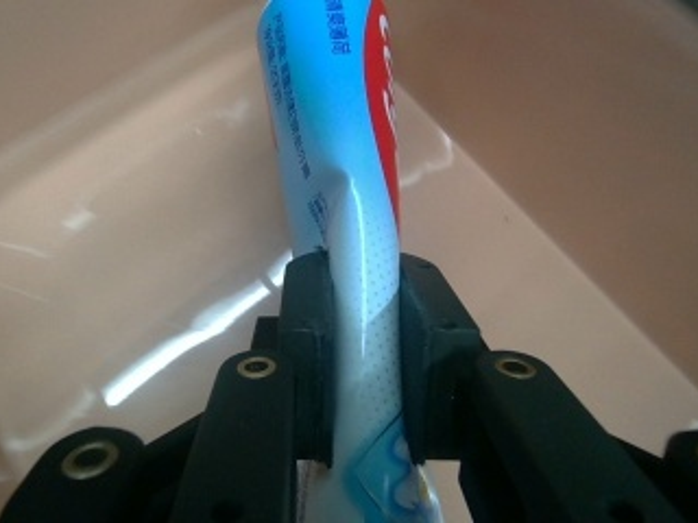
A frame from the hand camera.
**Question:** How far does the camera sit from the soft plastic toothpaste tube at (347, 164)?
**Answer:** 9.0 cm

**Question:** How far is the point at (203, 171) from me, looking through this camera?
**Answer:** 16.4 cm

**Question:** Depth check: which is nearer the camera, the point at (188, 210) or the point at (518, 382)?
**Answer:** the point at (518, 382)

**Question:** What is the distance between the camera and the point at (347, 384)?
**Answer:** 8.3 cm

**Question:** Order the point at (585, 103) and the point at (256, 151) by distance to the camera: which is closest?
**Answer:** the point at (585, 103)

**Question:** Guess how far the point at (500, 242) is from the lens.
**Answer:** 15.9 cm

